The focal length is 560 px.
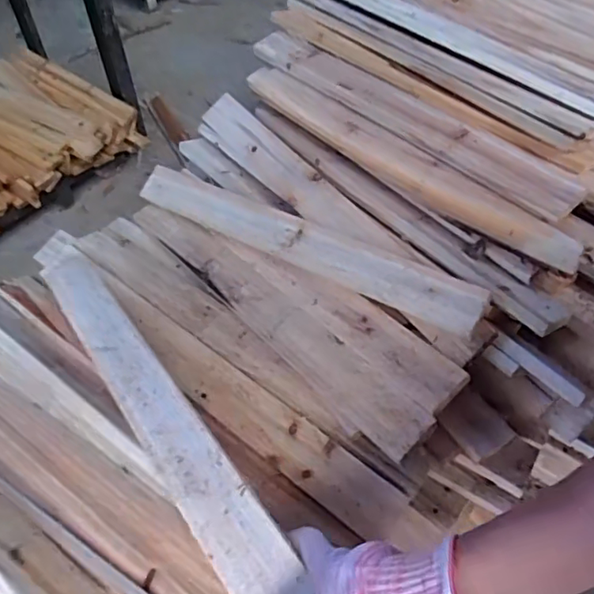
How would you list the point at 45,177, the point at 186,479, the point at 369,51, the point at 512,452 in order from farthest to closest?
1. the point at 45,177
2. the point at 369,51
3. the point at 512,452
4. the point at 186,479

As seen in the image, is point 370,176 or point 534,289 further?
point 370,176

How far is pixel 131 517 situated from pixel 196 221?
0.36 metres

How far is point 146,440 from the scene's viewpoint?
50.9 centimetres

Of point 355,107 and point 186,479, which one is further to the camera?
point 355,107

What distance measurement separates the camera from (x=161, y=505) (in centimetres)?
50.5

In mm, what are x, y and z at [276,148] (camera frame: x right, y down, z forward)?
(-26, -192, 714)

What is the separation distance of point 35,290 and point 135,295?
12.2 centimetres

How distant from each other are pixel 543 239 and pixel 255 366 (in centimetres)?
32.3

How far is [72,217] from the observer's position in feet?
5.42

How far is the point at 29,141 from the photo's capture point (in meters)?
1.44

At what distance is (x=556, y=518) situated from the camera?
0.33 meters

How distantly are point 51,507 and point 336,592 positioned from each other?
0.30 m

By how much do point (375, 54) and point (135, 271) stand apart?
0.42 metres

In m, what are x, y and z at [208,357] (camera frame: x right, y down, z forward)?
(-0.095, 0.063, 0.618)

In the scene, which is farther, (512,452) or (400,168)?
(400,168)

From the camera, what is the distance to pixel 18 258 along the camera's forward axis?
154.9cm

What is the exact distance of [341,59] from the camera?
730 mm

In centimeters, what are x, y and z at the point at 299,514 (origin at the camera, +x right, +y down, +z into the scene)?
(0.3, 19.7, 53.5)

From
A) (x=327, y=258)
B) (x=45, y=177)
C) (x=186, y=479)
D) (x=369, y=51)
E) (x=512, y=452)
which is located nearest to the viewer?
(x=186, y=479)

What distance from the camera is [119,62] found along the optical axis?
56.34 inches

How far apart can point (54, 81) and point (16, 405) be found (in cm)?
127.1

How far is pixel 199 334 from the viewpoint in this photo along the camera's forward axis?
2.085ft
